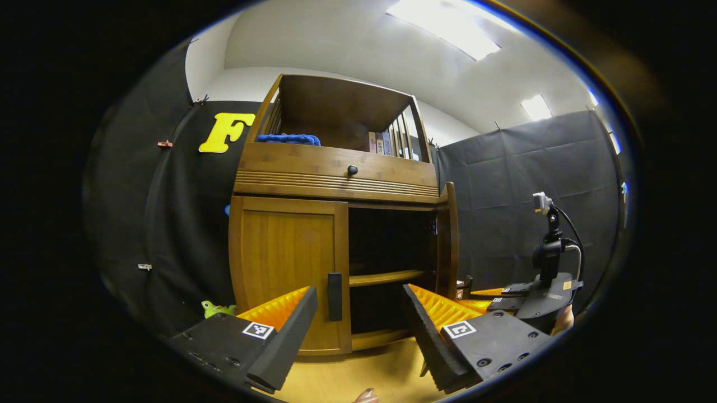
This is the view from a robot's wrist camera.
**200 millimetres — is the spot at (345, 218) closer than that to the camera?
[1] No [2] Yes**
[1] No

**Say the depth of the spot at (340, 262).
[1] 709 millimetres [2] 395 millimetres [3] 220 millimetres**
[2] 395 millimetres

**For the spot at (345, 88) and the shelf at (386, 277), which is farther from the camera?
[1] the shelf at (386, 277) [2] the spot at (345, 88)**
[2] the spot at (345, 88)

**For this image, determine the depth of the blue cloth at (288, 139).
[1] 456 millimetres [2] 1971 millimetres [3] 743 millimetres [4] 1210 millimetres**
[1] 456 millimetres

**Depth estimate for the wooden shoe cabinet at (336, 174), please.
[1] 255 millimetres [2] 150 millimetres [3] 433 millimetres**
[3] 433 millimetres

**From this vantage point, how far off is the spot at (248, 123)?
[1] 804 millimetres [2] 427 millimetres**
[1] 804 millimetres

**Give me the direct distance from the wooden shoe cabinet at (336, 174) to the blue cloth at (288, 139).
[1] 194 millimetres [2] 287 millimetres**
[1] 194 millimetres

